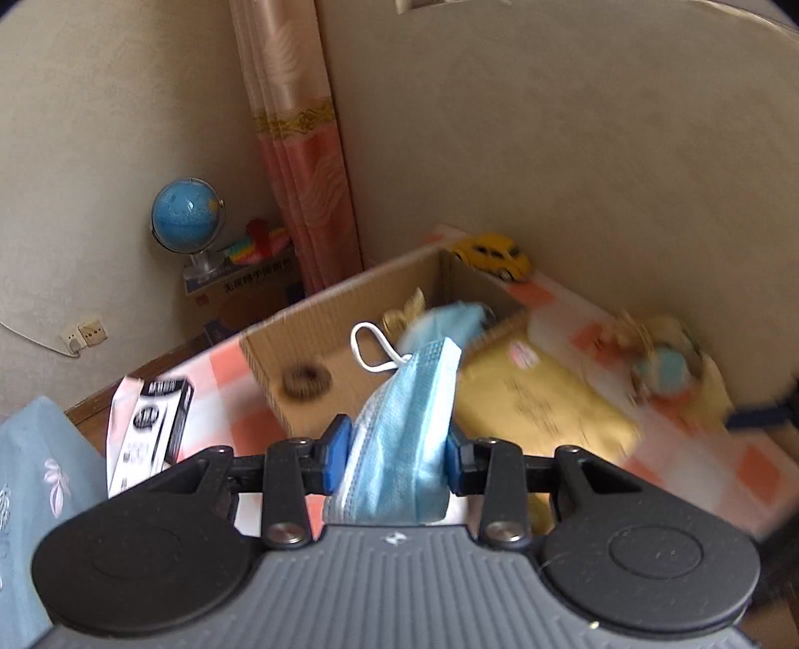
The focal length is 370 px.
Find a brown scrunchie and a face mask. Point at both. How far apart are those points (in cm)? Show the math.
Brown scrunchie: pixel (306, 382), depth ≈ 33.7 cm
Face mask: pixel (459, 321), depth ≈ 33.9 cm
Gap in the image plane ≈ 15.2 cm
Depth gap = 33.9 - 33.7 = 0.2 cm
Straight-line distance = √(gap in the image plane² + depth gap²) = √(15.2² + 0.2²) = 15.2 cm
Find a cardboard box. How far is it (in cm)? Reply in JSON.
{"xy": [312, 330], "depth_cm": 35.2}
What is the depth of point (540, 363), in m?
0.266
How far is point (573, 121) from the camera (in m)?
0.312
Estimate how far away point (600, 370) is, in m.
0.324
